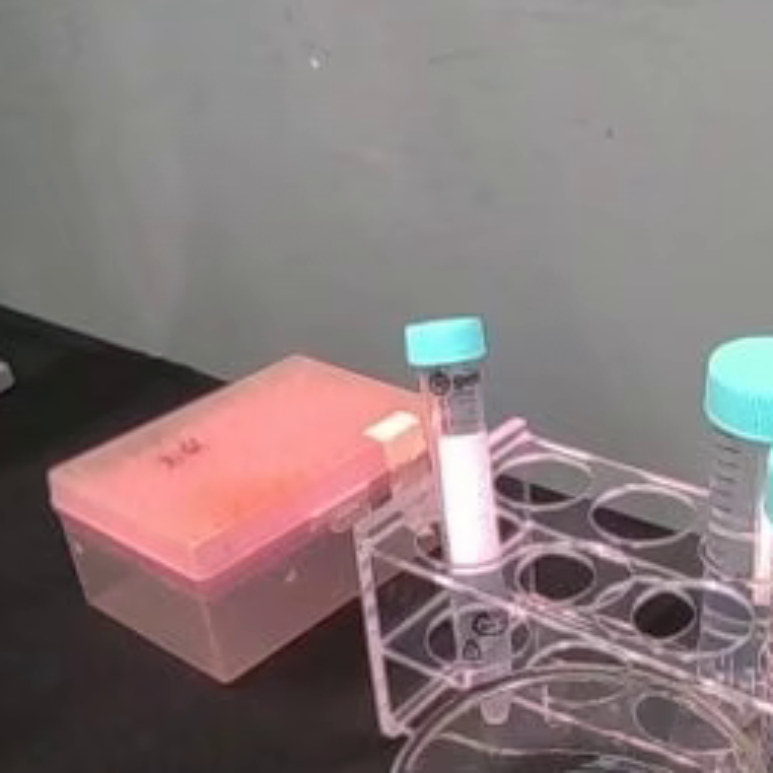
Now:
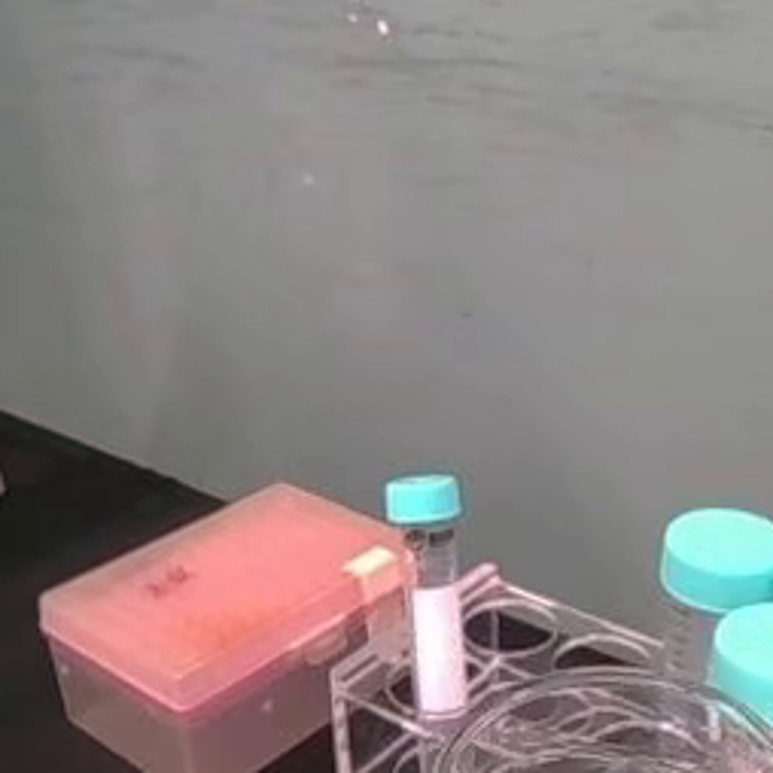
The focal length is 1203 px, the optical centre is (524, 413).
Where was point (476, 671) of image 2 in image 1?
[509, 526]
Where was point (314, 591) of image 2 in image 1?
[335, 458]
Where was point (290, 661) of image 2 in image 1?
[313, 530]
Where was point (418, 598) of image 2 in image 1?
[445, 446]
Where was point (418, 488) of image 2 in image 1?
[439, 329]
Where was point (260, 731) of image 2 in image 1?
[284, 604]
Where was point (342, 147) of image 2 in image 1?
[347, 25]
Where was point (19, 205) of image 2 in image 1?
[19, 109]
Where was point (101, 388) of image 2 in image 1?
[113, 295]
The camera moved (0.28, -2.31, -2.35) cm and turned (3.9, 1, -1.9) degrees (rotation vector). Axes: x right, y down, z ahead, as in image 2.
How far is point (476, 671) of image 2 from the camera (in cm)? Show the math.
Match in image 1: (509, 526)
Lens distortion: small
With the camera's turn undone = (509, 526) rotated by (-3.9, -1, 1.9) degrees = (483, 608)
Disparity in y = 608 - 671 = -63 px
Pixels from centre = 608 - 413 = 195 px
Depth = (focal length * move down - pixels from centre * move ahead) / disparity = (1203 * (-2.31) - 195 * (-2.35)) / (-63) = (-2778.93 - (-458.25)) / (-63) = -2320.68 / (-63) = 36.8 cm
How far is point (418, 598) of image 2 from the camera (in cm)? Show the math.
Match in image 1: (445, 446)
Lens distortion: small
With the camera's turn undone = (445, 446) rotated by (-3.9, -1, 1.9) degrees = (421, 525)
Disparity in y = 525 - 598 = -73 px
Pixels from centre = 525 - 413 = 112 px
Depth = (focal length * move down - pixels from centre * move ahead) / disparity = (1203 * (-2.31) - 112 * (-2.35)) / (-73) = (-2778.93 - (-263.2)) / (-73) = -2515.73 / (-73) = 34.5 cm
